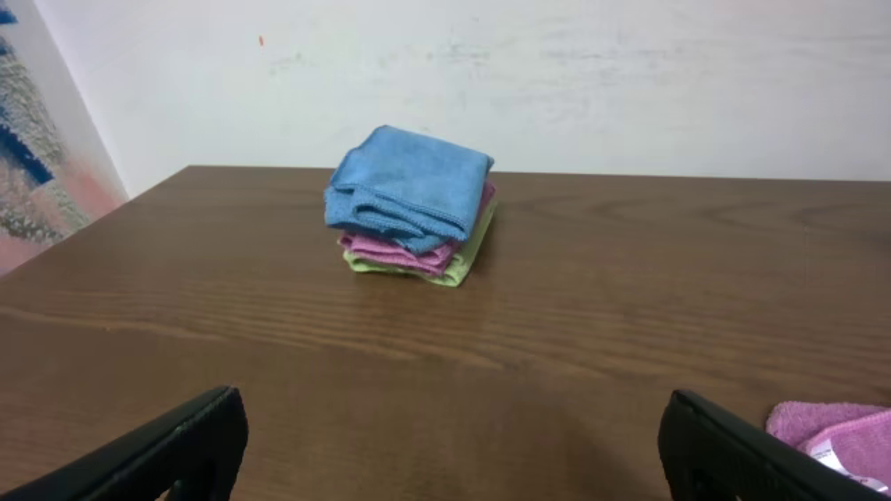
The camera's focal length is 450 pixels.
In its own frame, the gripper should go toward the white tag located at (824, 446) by 0.214m to the right and 0.139m down.
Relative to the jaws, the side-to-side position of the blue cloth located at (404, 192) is 0.037m to the left.
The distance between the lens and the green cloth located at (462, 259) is 0.406m.
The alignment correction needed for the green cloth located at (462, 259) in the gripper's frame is 0.013m to the right and 0.113m down.
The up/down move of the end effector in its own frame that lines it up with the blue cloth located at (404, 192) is 0.050m down.
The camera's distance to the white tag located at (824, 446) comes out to 0.254m.
